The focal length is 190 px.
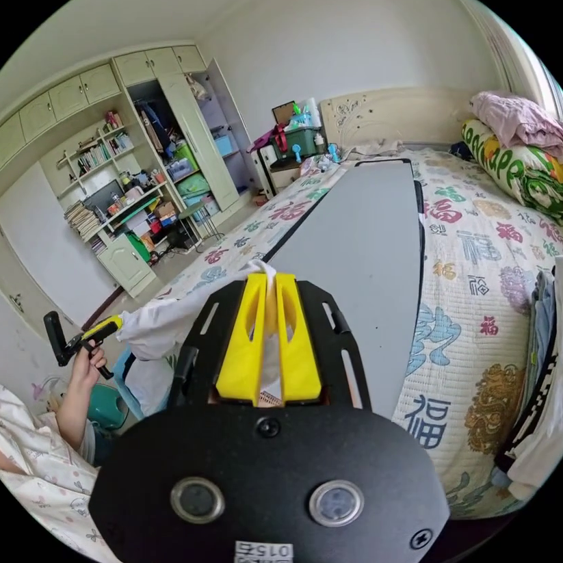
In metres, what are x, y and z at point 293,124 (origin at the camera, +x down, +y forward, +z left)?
(-2.552, 2.578, -0.233)

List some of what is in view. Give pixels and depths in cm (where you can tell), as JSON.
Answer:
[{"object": "white long sleeve", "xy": [161, 319]}, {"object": "grey board", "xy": [360, 233], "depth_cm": 93.1}]

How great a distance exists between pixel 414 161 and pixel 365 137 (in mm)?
1306

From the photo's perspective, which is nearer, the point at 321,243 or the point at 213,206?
the point at 321,243

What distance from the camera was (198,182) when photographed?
3471 millimetres

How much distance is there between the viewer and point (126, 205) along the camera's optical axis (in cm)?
251.9

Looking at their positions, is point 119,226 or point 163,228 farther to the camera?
point 163,228

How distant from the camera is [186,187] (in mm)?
3345

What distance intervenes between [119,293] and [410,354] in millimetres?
4751

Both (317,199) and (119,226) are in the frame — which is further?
(119,226)

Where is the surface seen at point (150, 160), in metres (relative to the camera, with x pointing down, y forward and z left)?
(-2.318, 2.734, 2.459)

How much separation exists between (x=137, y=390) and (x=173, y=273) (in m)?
2.35

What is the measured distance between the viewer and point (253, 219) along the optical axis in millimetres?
1617

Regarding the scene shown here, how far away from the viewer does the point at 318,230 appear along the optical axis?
1.09 metres

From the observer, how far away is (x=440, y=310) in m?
0.50

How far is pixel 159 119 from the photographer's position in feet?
8.07

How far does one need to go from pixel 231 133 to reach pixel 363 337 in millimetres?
5083

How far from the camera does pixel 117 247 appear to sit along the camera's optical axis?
2531 mm
